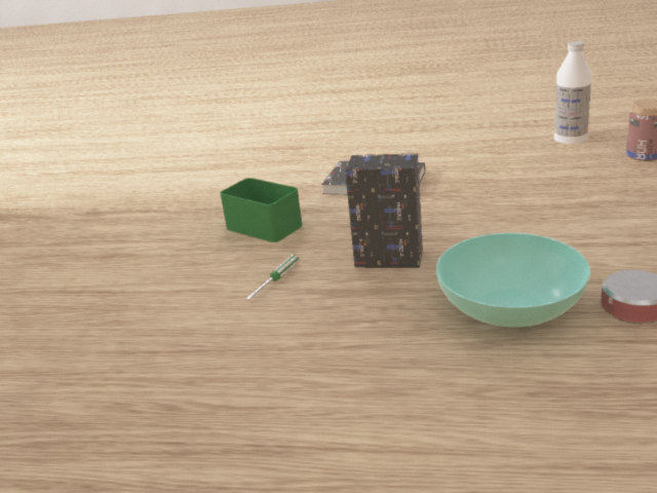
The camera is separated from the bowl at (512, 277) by one hundred five centimetres.
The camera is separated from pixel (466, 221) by one hundred twenty-four centimetres.
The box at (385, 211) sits one hundred eight centimetres from the camera.
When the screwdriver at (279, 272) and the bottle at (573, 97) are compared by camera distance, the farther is the bottle.
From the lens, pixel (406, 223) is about one hundred nine centimetres away.
